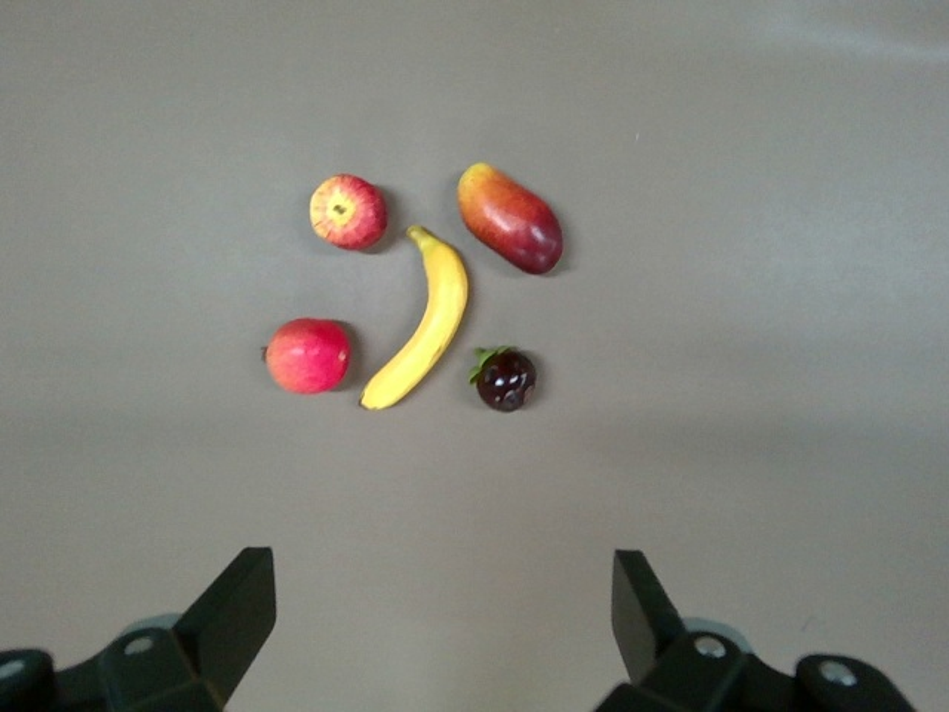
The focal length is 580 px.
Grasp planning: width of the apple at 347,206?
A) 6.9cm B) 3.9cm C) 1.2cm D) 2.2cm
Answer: A) 6.9cm
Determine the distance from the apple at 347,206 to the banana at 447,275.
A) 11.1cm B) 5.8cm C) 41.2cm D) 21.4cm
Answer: A) 11.1cm
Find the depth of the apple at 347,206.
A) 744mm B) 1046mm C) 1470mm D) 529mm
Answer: D) 529mm
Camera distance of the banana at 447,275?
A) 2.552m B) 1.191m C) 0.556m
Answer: C) 0.556m
